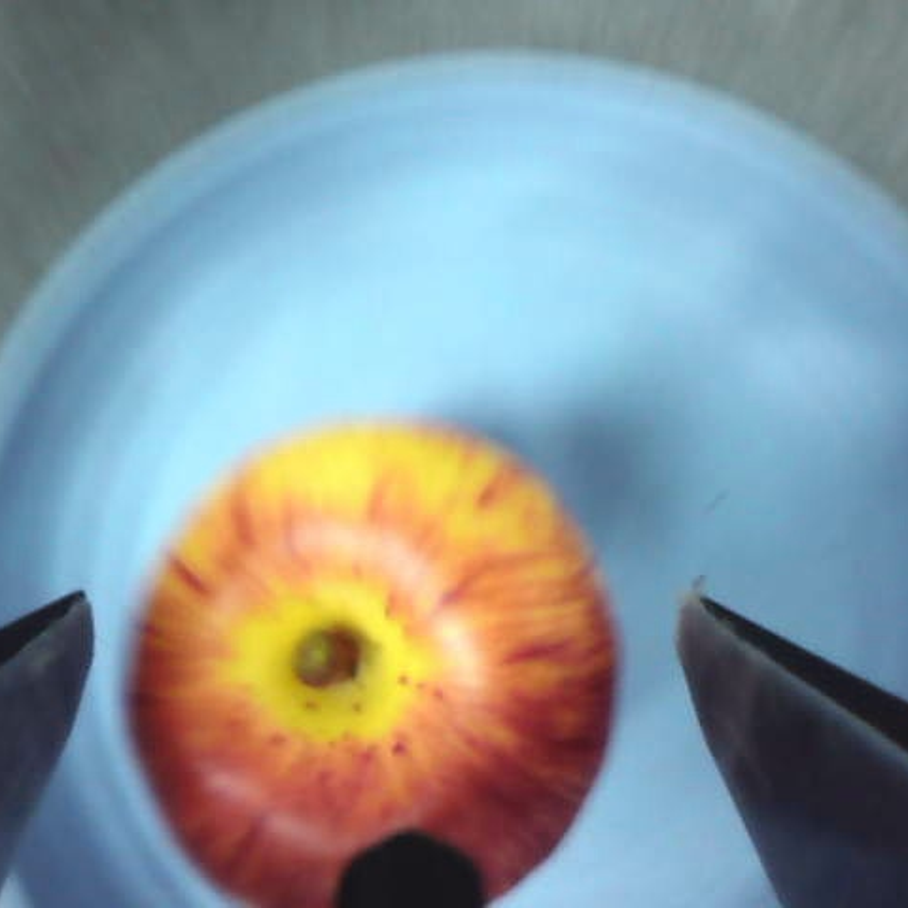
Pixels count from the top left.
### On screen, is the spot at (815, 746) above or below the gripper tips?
below

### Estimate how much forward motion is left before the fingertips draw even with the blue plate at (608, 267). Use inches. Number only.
2.6

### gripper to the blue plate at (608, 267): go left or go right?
right

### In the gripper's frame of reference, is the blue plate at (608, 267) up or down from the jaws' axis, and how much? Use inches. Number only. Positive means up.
1.7

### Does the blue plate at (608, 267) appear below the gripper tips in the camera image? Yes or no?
no

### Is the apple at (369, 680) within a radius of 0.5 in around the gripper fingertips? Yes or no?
no

